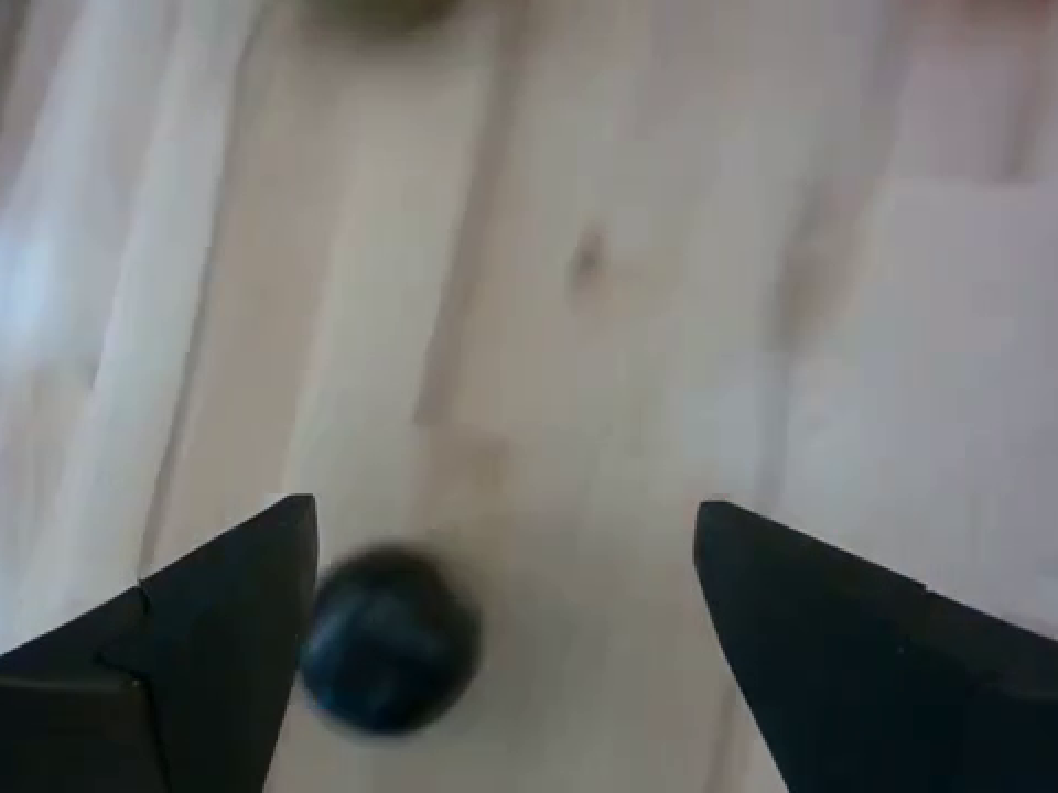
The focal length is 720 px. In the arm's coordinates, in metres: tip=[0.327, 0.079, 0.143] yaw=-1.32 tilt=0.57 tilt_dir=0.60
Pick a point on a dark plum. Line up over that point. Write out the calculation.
Dark plum: at (386, 642)
Going straight down, the gripper lands at: (562, 532)
Error right in the image ≈ -0.047 m
Error up in the image ≈ -0.031 m
Image right, in the arm's axes = (cos(yaw), sin(yaw)) = (cos(-1.32), sin(-1.32)) = (0.248, -0.969)
Image up, in the arm's axes = (-sin(yaw), cos(yaw)) = (0.969, 0.248)
Move = error right × image right + error up × image up = -0.047 × (0.248, -0.969) + (-0.031) × (0.969, 0.248) = (-0.042, 0.038) m
Goal = tip + move = (0.327, 0.079) + (-0.042, 0.038) = (0.285, 0.117) m
Distance to move = √((-0.042)² + 0.038²) = 0.057 m
Lined up to begin with (within 0.02 m)? 0.057 ≥ 0.02, so no
